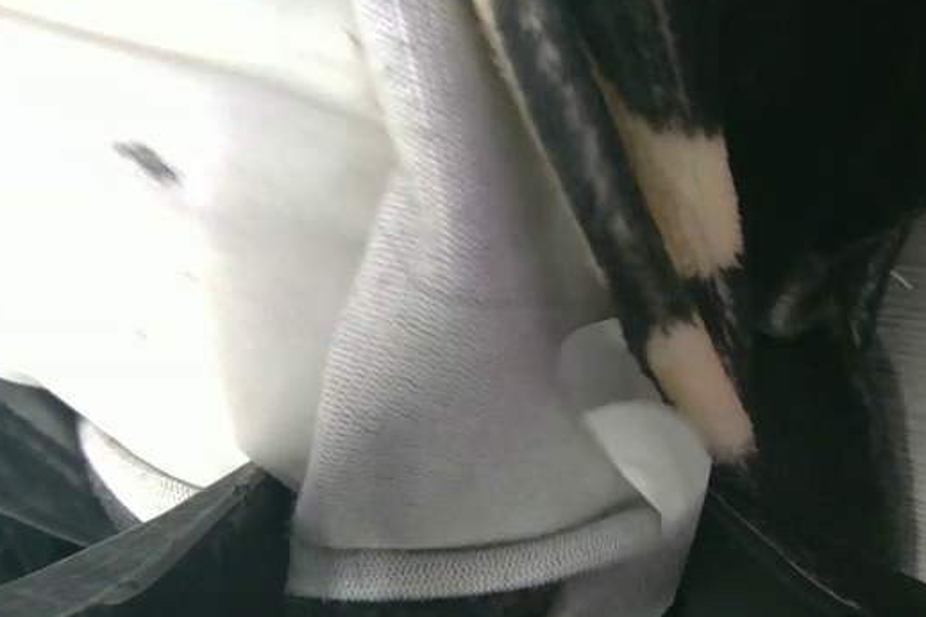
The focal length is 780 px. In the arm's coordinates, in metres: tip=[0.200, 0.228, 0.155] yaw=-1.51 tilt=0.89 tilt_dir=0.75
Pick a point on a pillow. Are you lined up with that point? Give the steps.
Pillow: pixel (104, 253)
Where the gripper would land if lowered vertically: (479, 480)
Offset right in the image: about -0.037 m
Offset up in the image: about 0.044 m
Image right, in the arm's axes = (cos(yaw), sin(yaw)) = (cos(-1.51), sin(-1.51)) = (0.061, -0.998)
Image up, in the arm's axes = (-sin(yaw), cos(yaw)) = (0.998, 0.061)
Move = offset right * image right + offset up * image up = -0.037 * (0.061, -0.998) + 0.044 * (0.998, 0.061) = (0.042, 0.040) m
Target = tip + move = (0.200, 0.228) + (0.042, 0.040) = (0.242, 0.268) m
Length of the move = sqrt(0.042^2 + 0.040^2) = 0.058 m
Lined up (within 0.02 m)? 0.058 >= 0.02, so no
